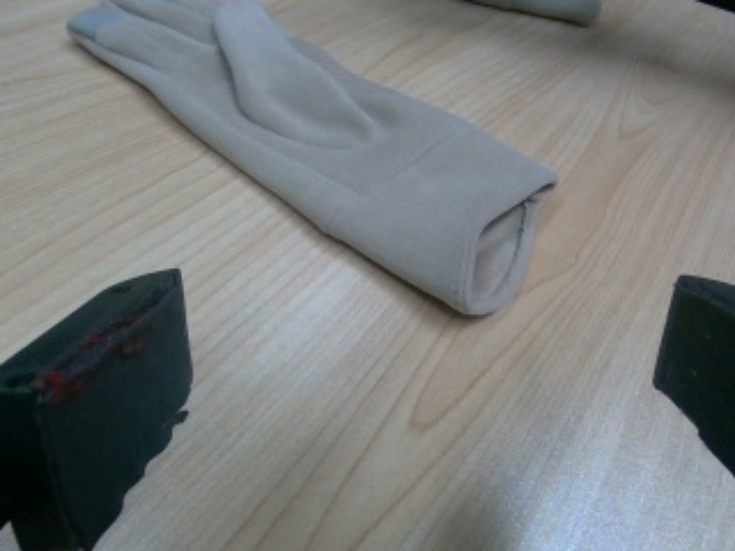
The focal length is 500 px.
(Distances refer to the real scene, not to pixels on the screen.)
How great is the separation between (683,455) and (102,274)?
0.18 meters

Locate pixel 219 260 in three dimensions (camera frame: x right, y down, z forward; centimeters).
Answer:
(-4.9, -0.5, 16.4)

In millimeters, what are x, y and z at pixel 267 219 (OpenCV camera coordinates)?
(-36, -20, 179)

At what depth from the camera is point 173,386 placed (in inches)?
3.23

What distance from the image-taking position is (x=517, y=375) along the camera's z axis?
5.78 inches

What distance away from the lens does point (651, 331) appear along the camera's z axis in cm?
16.2

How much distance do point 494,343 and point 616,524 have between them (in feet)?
0.19

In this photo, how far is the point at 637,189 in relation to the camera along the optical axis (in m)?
0.21

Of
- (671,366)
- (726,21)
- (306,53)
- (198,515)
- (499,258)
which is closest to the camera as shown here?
(671,366)

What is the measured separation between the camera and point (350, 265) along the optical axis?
0.555 ft

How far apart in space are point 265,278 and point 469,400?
0.07 metres

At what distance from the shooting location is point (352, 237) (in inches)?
6.88

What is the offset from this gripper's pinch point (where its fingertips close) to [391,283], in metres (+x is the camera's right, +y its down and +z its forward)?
(-0.004, -0.005, 0.052)

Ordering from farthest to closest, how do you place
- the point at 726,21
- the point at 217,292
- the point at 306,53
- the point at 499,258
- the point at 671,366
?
the point at 726,21 > the point at 306,53 > the point at 499,258 > the point at 217,292 > the point at 671,366

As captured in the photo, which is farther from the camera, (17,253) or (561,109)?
(561,109)

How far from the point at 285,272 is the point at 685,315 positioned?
4.54 inches

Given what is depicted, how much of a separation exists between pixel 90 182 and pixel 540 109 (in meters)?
0.21

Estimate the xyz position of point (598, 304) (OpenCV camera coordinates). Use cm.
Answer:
(7.9, 1.0, 16.8)

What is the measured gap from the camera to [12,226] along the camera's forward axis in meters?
0.17

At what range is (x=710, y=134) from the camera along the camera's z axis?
0.25 metres

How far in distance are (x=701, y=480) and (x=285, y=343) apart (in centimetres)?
12.0

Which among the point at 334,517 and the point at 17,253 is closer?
the point at 334,517

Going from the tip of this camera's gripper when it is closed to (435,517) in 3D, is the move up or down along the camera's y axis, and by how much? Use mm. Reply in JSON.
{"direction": "down", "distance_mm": 51}

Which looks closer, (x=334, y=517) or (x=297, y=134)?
(x=334, y=517)

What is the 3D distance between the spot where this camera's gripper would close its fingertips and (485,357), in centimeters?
4.7

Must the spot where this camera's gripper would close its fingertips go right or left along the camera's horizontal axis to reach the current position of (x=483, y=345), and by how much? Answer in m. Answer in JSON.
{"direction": "right", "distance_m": 0.024}

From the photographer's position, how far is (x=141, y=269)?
0.522ft
